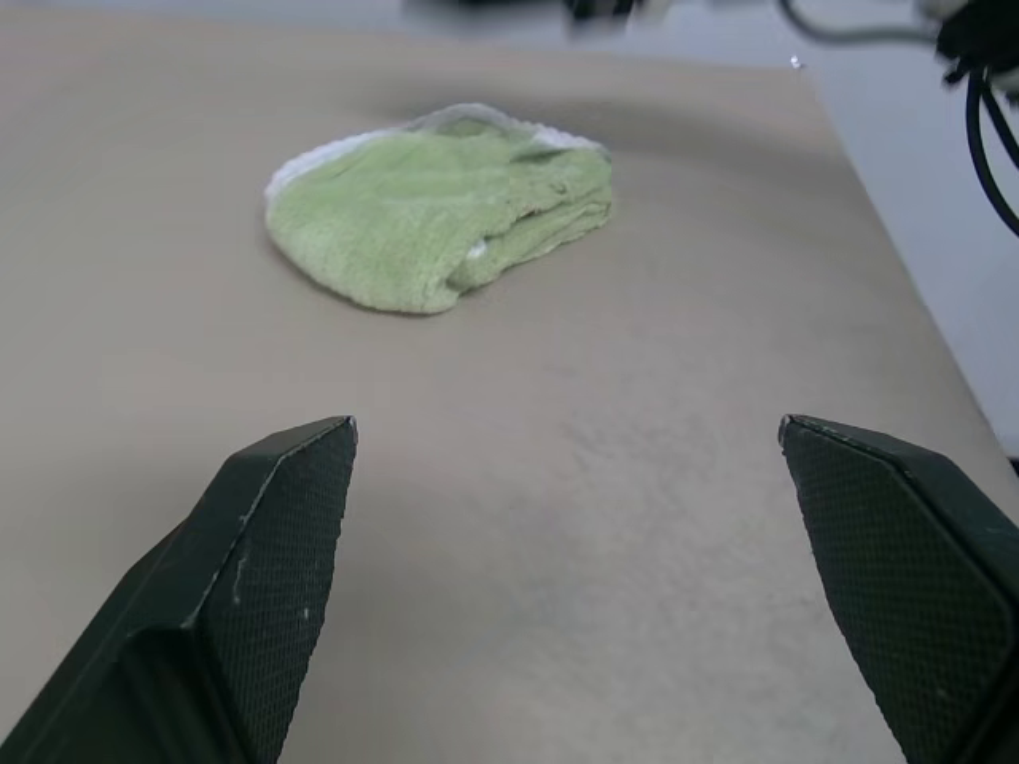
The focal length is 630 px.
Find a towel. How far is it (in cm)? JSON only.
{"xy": [438, 215], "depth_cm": 30.6}
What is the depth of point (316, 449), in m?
0.09
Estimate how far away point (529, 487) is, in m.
0.23
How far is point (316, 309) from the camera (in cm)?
30.0
